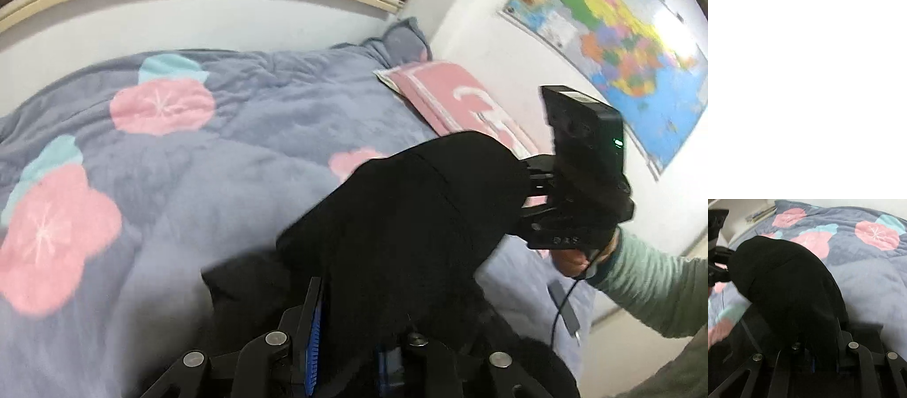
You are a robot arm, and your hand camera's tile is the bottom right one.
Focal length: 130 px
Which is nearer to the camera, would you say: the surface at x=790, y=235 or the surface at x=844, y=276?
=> the surface at x=844, y=276
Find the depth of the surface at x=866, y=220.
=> 463 mm
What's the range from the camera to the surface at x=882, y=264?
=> 348 mm
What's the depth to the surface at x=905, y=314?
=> 249 mm
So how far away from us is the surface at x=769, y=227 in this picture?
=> 766 mm
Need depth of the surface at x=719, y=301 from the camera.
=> 490 mm
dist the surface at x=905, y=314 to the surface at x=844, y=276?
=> 210 mm
